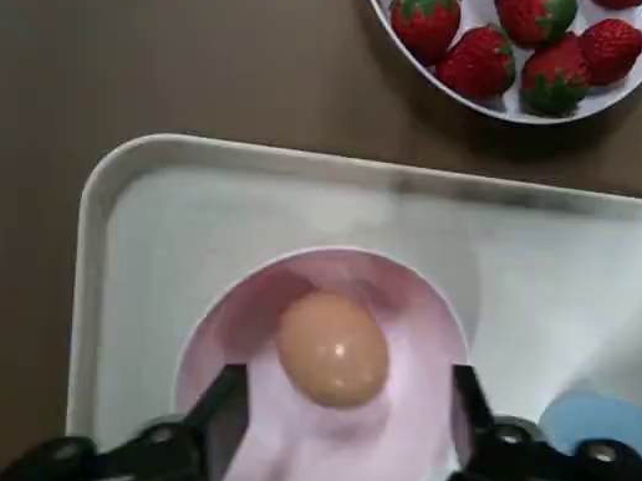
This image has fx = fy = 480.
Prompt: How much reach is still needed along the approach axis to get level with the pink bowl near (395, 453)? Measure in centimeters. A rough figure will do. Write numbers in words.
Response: Six centimetres

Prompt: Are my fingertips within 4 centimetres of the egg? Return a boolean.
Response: True

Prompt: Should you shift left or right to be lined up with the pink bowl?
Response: Right

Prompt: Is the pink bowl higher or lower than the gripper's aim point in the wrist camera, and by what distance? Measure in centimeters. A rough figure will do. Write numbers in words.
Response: Down by six centimetres

